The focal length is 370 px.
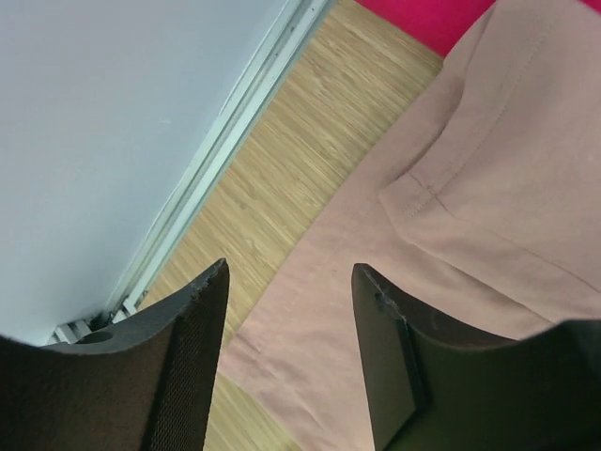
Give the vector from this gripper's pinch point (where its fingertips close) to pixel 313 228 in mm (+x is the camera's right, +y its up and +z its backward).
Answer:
(12, 17, -111)

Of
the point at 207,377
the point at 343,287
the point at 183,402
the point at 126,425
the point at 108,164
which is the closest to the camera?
the point at 126,425

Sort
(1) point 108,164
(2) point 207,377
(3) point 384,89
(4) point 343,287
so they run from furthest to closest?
(1) point 108,164 → (4) point 343,287 → (3) point 384,89 → (2) point 207,377

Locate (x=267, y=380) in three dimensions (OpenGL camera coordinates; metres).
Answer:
(-0.027, -0.120, -0.290)

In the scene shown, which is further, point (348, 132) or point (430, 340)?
point (348, 132)

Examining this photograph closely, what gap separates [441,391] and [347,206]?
0.189 m

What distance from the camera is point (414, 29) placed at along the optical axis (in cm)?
20.9

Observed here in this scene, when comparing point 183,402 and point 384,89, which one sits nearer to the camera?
point 183,402

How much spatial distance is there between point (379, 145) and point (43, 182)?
0.792 ft

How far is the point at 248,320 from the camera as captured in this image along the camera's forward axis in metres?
0.293

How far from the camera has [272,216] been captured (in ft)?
0.900

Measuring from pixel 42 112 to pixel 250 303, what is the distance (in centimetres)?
19.1

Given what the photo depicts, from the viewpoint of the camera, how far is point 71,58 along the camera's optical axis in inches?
8.63

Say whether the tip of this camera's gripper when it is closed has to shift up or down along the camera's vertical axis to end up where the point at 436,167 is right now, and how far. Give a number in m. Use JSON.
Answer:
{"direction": "up", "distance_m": 0.054}

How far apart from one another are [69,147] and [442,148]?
25.4 cm

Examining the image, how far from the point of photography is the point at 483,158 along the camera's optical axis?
20.8 cm

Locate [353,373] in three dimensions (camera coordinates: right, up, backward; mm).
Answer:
(36, -102, -256)

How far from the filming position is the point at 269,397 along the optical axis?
291 mm

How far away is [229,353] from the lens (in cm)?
30.5

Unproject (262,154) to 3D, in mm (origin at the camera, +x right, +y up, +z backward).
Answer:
(-29, 54, -273)

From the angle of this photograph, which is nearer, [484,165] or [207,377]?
[207,377]

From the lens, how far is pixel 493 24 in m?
0.189

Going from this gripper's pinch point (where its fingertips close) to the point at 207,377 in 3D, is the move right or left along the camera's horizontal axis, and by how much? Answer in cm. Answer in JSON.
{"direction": "left", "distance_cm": 2.5}

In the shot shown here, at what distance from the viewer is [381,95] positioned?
230 mm

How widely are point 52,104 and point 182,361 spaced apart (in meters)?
0.223

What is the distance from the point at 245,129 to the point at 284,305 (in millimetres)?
140

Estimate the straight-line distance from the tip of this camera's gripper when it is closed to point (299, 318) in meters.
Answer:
0.132
